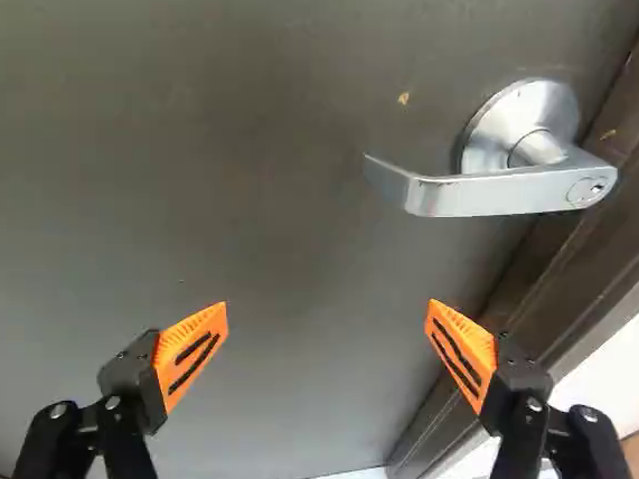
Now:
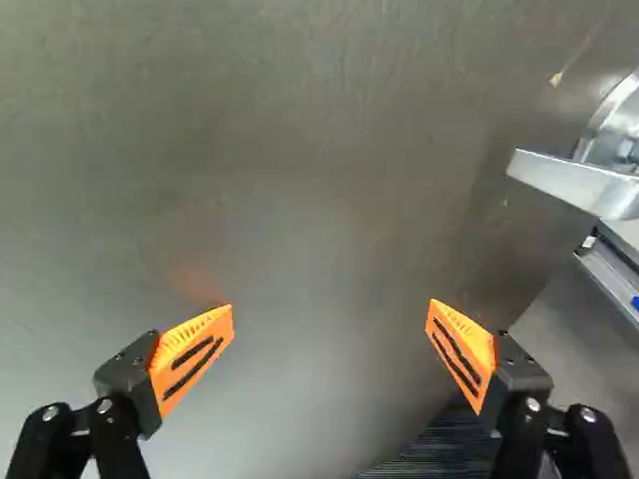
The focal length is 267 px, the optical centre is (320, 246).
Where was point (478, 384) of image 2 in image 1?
on the gripper
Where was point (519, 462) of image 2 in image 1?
on the gripper
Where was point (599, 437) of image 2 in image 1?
on the gripper
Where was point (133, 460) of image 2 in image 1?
on the gripper
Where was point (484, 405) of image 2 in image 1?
on the gripper
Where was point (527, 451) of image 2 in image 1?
on the gripper
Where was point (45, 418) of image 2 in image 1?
on the gripper
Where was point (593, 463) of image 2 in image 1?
on the gripper
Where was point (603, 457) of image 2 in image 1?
on the gripper
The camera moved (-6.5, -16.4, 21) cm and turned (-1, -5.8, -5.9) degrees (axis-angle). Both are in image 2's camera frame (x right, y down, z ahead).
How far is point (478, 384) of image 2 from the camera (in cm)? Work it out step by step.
Same point in image 1: it moves with the camera, so can't triangulate
Estimated depth ≈ 12.4 cm
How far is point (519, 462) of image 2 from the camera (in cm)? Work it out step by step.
Same point in image 1: it moves with the camera, so can't triangulate
Estimated depth ≈ 8.4 cm
